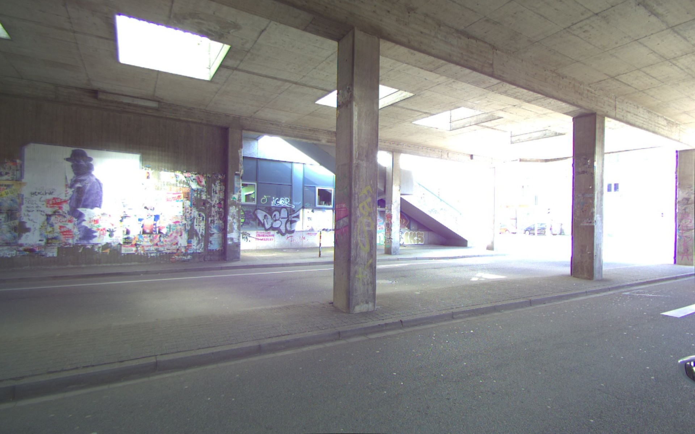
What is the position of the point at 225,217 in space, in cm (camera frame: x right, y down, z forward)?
(-426, -7, 1220)

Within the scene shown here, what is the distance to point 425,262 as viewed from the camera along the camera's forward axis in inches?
505

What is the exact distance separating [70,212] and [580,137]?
14.0 meters

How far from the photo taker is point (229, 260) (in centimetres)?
1187

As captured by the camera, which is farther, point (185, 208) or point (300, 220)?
point (300, 220)

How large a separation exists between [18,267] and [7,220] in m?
1.23

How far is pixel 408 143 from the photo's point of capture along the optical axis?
53.7ft

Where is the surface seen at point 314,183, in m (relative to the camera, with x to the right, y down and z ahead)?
(-1.79, -1.73, 17.95)

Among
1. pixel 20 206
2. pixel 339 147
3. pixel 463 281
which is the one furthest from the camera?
pixel 20 206

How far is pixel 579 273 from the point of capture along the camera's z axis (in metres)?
9.12

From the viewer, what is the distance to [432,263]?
491 inches

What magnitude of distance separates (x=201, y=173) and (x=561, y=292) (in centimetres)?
1080

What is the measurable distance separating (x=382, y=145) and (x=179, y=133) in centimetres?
807

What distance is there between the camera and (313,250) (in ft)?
51.6

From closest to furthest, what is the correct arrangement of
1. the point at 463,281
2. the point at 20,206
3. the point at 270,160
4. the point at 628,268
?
the point at 463,281, the point at 20,206, the point at 628,268, the point at 270,160

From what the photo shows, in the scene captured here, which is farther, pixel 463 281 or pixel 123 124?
pixel 123 124

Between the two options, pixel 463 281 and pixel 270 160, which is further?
pixel 270 160

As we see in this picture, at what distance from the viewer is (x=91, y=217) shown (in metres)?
10.4

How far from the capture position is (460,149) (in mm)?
18007

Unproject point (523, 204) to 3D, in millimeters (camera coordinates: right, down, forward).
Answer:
(25563, -2159, 52432)

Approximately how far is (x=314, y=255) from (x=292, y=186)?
4.68 meters

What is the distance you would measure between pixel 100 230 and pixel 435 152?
13812 mm

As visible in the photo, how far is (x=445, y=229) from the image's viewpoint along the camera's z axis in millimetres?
21242
